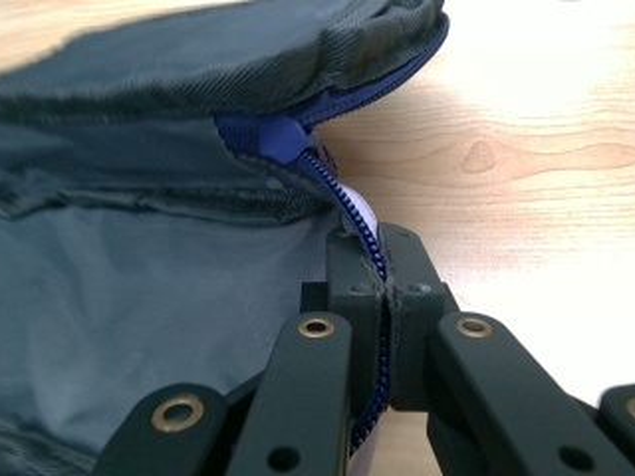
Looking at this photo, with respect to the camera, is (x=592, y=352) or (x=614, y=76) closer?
(x=592, y=352)

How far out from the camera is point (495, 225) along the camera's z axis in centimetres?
15.6

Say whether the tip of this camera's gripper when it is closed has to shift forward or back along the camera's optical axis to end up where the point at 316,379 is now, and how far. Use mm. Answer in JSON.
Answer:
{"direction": "back", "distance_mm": 52}

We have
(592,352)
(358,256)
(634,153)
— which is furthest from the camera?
(634,153)

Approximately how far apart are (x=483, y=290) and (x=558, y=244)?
3.1cm

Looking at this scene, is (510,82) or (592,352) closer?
(592,352)

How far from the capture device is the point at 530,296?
0.469ft

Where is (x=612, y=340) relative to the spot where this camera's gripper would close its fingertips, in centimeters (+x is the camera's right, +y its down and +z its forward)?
(8.0, 2.4, 2.0)

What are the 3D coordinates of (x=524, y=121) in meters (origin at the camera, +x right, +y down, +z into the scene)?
(0.083, -0.047, 0.169)

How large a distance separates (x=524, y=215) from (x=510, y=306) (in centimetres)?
3.5

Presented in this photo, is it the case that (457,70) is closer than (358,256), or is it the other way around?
(358,256)

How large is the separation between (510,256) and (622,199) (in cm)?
4.4

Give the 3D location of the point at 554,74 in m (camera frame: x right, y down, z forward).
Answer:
(0.098, -0.068, 0.174)

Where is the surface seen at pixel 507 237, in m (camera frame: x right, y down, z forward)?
(0.069, 0.000, 0.153)

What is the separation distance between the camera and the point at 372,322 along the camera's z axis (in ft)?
0.266

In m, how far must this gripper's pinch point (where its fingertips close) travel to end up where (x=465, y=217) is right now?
0.066

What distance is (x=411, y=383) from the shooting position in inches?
3.21

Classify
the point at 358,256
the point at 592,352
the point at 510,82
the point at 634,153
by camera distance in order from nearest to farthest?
the point at 358,256
the point at 592,352
the point at 634,153
the point at 510,82

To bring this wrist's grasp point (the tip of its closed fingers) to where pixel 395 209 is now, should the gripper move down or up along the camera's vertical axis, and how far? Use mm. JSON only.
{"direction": "up", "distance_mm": 20}

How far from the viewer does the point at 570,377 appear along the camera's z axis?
0.429 feet

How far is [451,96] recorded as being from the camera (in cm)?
18.3

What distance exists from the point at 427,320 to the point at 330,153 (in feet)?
0.397

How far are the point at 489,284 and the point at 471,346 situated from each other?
0.088 meters

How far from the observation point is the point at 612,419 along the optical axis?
0.179ft

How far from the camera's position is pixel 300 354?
0.066m

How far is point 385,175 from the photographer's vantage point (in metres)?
0.176

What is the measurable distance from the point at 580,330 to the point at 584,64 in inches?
4.37
